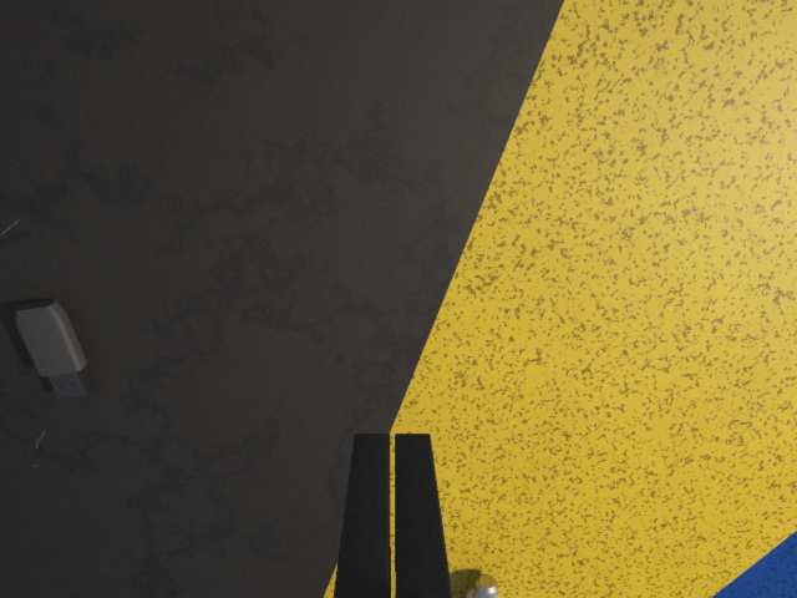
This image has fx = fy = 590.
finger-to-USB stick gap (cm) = 17.8
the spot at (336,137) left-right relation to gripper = left
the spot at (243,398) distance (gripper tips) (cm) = 15.3
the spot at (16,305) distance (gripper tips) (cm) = 19.2
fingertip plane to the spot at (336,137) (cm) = 13.0
